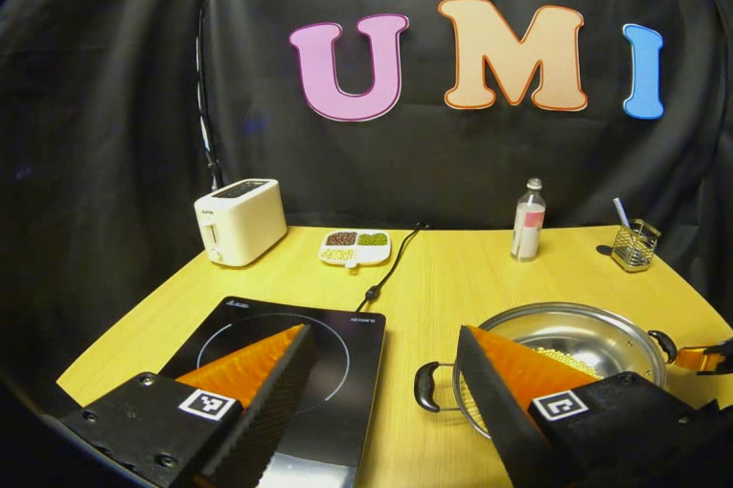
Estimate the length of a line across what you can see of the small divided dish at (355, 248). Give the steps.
Real size ≈ 15.5 cm
Edge pixels: (320, 248), (391, 248)
Size in pixels = 391 - 320 = 71 px
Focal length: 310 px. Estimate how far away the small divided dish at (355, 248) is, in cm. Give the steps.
Distance = focal length · real size / size in pixels = 310 · 15.5 / 71 = 67.7 cm
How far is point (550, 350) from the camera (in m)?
0.31
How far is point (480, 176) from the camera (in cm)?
71.3
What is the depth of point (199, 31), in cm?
66.0
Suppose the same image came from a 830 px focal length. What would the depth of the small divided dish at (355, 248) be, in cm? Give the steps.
Distance = focal length · real size / size in pixels = 830 · 15.5 / 71 = 181.2 cm
